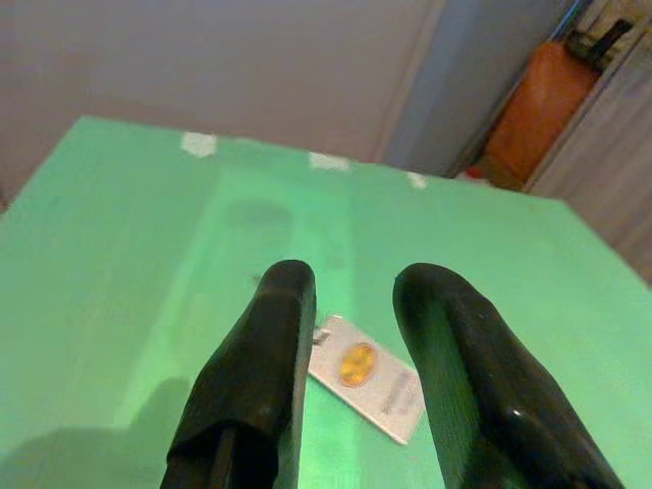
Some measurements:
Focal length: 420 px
Can you tell if the surface at (173, 170) is closer to the camera than the surface at (568, 71)? Answer yes or no. Yes.
From where this photo was taken, how far away is the surface at (145, 381)? Use a full sentence. The range from the camera to the surface at (145, 381) is 21.8 centimetres.
Find the depth of the surface at (15, 213). Use a full sentence. The distance between the lens and the surface at (15, 213) is 27.8 centimetres.
